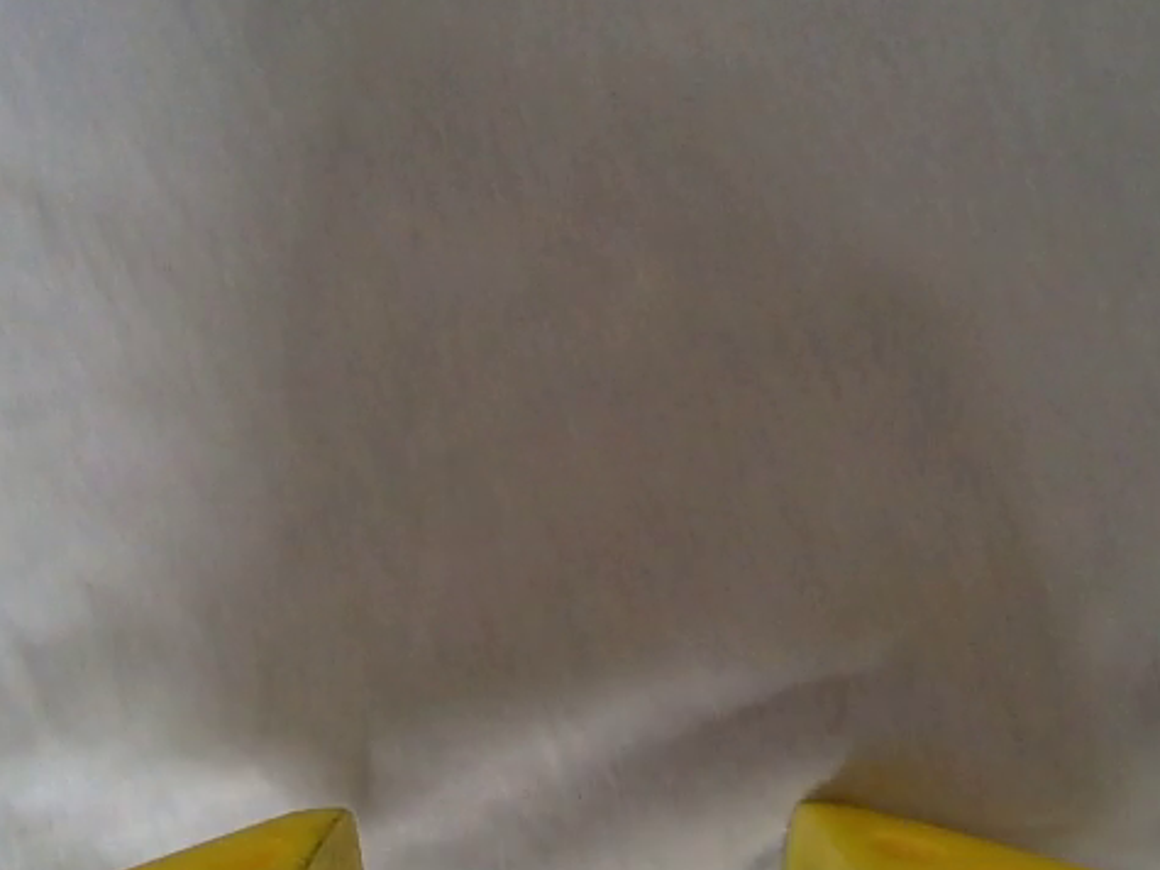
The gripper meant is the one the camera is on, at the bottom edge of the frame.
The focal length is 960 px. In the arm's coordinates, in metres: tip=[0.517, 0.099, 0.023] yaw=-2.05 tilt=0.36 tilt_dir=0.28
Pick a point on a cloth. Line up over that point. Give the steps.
Cloth: pixel (548, 387)
Where the gripper would land: (585, 827)
Gap right in the picture ≈ -0.002 m
Gap up in the picture ≈ 0.045 m
Picture right, in the arm's axes = (cos(yaw), sin(yaw)) = (cos(-2.05), sin(-2.05)) = (-0.461, -0.887)
Picture up, in the arm's axes = (-sin(yaw), cos(yaw)) = (0.887, -0.461)
Move = gap right * picture right + gap up * picture up = -0.002 * (-0.461, -0.887) + 0.045 * (0.887, -0.461) = (0.041, -0.019) m
Target = tip + move = (0.517, 0.099) + (0.041, -0.019) = (0.558, 0.080) m
Length of the move = sqrt(0.041^2 + (-0.019)^2) = 0.045 m
Lined up already (within 0.02 m)? 0.045 >= 0.02, so no
